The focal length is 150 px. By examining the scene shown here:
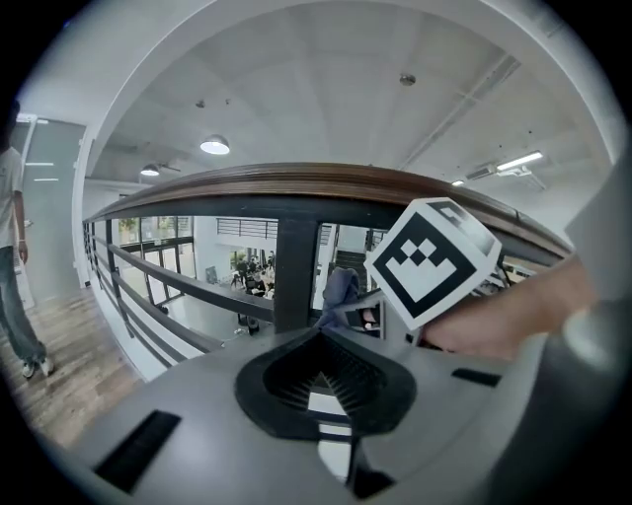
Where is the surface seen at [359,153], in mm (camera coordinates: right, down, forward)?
(1388, -3583, 4583)

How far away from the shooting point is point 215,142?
181.7cm

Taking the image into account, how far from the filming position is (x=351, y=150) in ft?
14.637

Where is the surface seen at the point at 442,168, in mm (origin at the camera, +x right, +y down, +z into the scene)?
(4145, -2948, 3794)

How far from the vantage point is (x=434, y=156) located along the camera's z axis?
337.7 cm

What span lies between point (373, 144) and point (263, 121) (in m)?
3.283

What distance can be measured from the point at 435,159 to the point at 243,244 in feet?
28.960

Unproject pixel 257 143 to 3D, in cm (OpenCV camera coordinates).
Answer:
(-207.2, -366.4, 402.2)

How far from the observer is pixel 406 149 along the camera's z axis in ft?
12.089

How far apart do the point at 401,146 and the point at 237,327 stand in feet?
26.678

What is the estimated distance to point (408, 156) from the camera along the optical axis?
4007 millimetres

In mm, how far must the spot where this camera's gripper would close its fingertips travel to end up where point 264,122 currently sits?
4901

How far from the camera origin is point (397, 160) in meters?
4.457

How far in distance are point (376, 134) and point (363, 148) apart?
876 millimetres

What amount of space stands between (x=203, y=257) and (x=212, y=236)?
1.301 m

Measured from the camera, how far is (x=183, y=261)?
18.941 ft

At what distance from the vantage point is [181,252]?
5.631 metres

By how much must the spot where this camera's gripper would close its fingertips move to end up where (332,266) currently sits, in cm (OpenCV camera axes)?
(36.8, 32.9, 460.0)

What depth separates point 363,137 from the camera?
3.625 m

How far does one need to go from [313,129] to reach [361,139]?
57.60 inches
